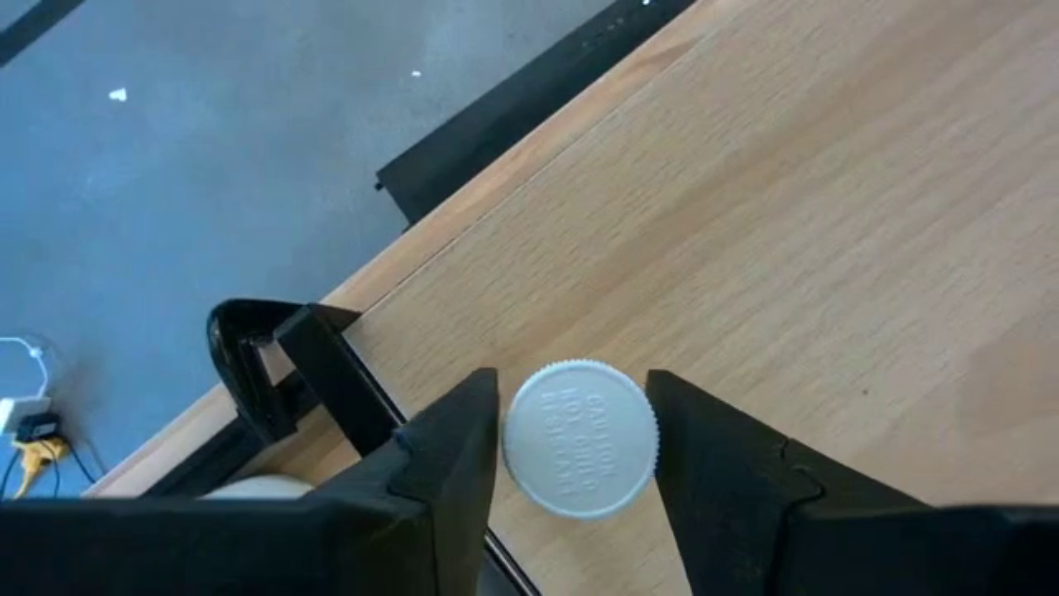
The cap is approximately 2.6 centimetres in width.
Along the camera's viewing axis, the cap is 8.9 centimetres out.
